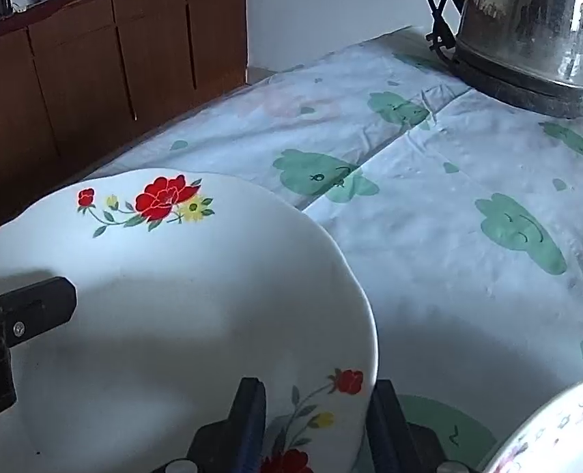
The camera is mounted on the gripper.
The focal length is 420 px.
(1) Who's closer to the camera, pixel <336, 392> or pixel <573, 29>? Answer in a sentence.
Solution: Pixel <336, 392> is closer.
(2) depth from camera for pixel <174, 305>
I need it in centimetres. Round it. Answer in a sentence.
Solution: That's 17 cm.
(3) Taking depth into account, what's the distance between pixel <167, 347> and pixel <174, 305> (centimetres)? Round it. Tell me briefly.
Solution: ~2 cm
(4) how far away is pixel <336, 392> from pixel <324, 351>
I need it in centimetres. Round it. Answer in a sentence.
Solution: That's roughly 2 cm.
